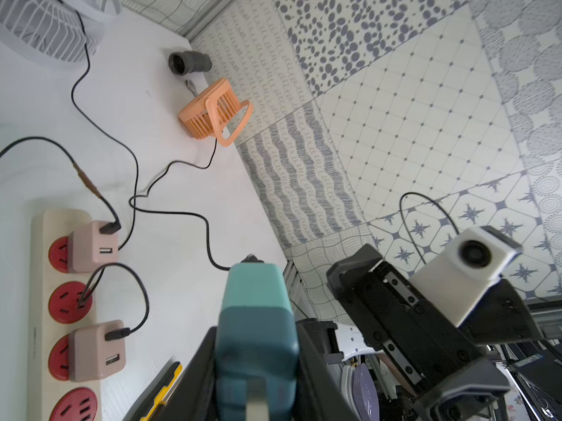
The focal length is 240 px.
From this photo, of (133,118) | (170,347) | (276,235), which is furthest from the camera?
(276,235)

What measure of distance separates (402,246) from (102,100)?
0.725 meters

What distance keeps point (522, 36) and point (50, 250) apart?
796 mm

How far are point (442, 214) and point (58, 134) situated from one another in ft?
2.484

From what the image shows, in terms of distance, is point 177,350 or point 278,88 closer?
point 177,350

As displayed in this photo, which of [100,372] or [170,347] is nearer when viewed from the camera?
[100,372]

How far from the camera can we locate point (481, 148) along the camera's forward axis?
0.554 m

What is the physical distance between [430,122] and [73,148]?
0.673 metres

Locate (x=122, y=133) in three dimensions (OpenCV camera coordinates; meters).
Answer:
(-0.256, -0.116, 0.352)

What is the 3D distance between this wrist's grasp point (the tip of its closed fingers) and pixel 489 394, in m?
0.214

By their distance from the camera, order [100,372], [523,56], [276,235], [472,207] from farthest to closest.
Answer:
[276,235] > [472,207] > [523,56] > [100,372]

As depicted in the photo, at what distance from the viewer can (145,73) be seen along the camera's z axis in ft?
1.451

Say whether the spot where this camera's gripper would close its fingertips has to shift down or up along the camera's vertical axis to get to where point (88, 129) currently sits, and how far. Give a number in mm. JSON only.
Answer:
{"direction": "up", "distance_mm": 156}

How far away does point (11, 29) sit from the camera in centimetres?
23.5

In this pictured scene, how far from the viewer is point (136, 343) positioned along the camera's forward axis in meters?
0.276

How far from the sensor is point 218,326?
0.247 feet

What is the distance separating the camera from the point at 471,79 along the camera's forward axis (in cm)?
52.1

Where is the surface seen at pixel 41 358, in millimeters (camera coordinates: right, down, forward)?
(-206, 119, 183)

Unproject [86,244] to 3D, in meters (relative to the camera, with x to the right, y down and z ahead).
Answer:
(-0.185, 0.030, 0.205)

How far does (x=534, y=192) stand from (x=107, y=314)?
0.801 meters

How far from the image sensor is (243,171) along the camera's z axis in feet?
2.228

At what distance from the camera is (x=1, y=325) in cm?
18.2

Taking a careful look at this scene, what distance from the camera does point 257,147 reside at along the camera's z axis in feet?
2.295

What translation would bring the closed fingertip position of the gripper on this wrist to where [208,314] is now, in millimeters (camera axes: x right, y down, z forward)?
(-116, 116, 298)

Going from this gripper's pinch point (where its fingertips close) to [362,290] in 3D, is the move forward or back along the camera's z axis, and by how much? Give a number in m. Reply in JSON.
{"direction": "forward", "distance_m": 0.160}

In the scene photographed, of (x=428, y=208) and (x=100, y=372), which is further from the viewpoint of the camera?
(x=428, y=208)

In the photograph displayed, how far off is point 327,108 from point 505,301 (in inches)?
19.90
